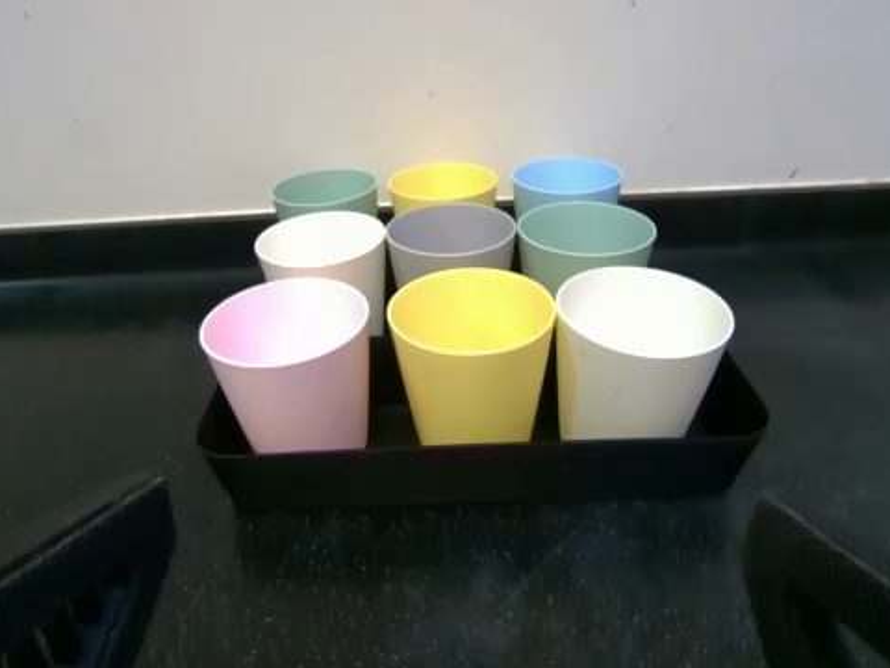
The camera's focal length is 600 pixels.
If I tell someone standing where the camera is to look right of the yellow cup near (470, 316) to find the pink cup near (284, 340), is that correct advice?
No.
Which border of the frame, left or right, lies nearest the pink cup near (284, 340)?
Left.
